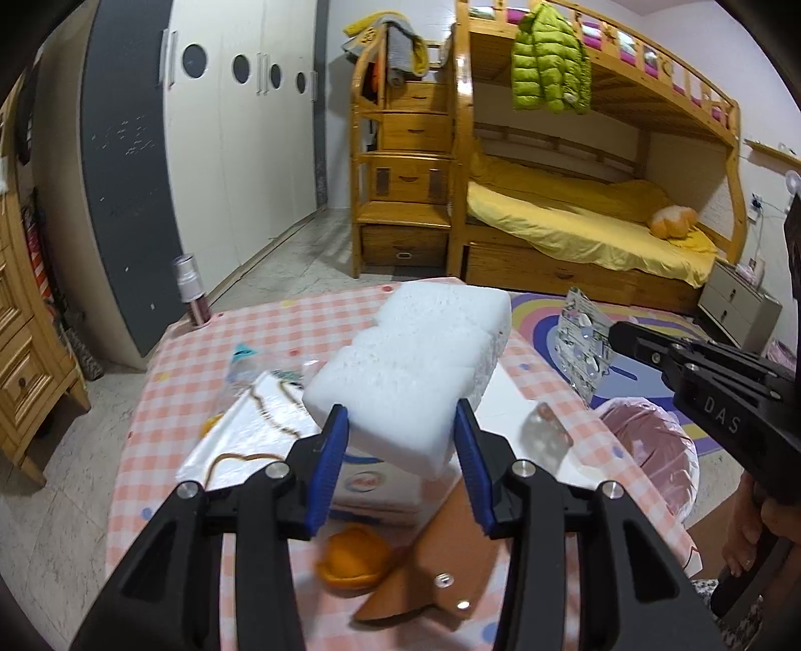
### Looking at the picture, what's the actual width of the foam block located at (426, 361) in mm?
around 67 millimetres

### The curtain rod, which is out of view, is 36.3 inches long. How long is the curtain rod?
36.3 inches

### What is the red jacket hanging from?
The jacket is bright green, and it hangs from the top bunk.

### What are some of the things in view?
Bunk bed, wardrobe, table, gripper, puffer jacket

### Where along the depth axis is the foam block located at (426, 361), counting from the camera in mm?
around 128 millimetres

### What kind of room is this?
It is a bedroom with a wooden bunk bed and a tall wardrobe.

